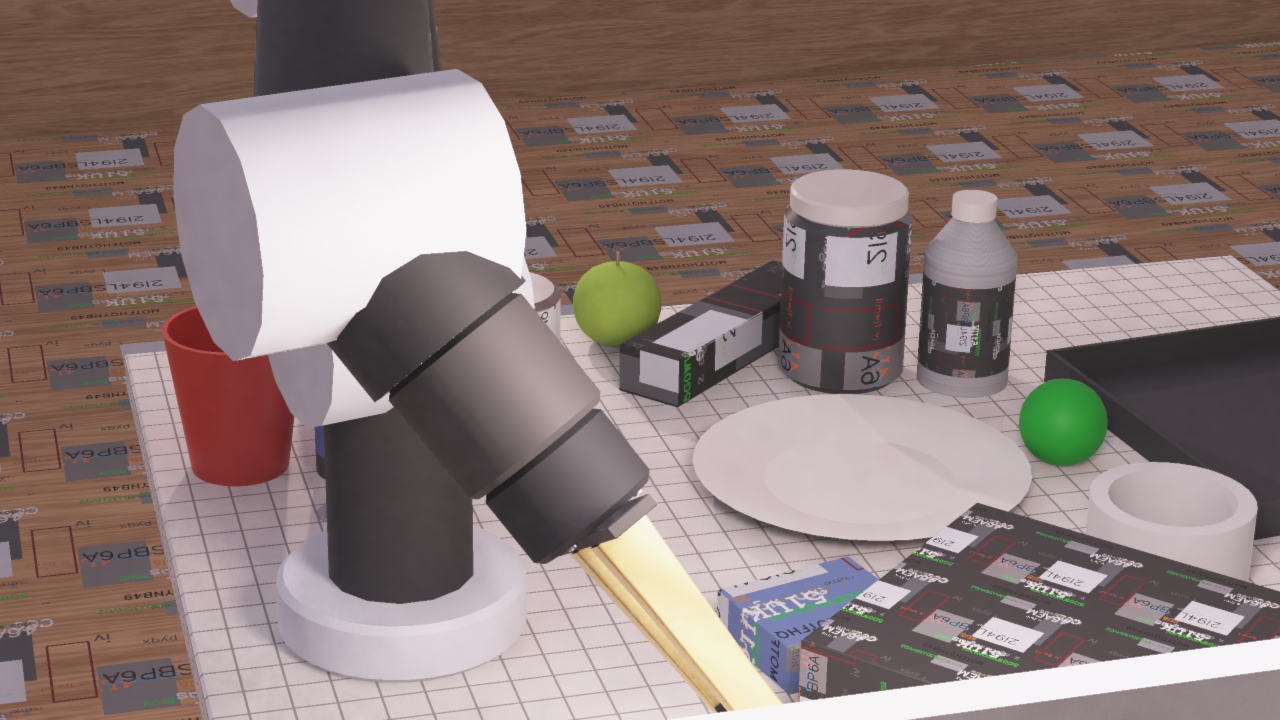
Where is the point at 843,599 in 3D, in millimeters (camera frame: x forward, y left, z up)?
(1423, -114, -134)

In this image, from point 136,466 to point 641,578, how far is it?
259.9cm

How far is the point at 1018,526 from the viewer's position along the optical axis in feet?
4.556

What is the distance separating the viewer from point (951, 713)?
0.886m

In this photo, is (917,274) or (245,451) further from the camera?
(917,274)

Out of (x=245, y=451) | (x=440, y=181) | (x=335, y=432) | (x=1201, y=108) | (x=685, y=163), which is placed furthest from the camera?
(x=1201, y=108)

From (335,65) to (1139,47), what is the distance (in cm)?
461.9

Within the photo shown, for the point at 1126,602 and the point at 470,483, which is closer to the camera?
the point at 470,483

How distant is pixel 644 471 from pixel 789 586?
1.250 feet

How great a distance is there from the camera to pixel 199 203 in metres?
1.065

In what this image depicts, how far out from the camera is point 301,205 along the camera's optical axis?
101.3cm

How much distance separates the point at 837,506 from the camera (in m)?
1.585

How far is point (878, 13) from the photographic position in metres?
5.306

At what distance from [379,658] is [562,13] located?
381.6 cm

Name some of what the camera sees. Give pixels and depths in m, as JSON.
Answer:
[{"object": "bottle", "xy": [967, 302], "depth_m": 1.723}]

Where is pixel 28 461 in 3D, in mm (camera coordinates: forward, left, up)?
(3566, 856, -142)

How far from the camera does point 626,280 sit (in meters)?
1.796

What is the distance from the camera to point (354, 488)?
1377 mm
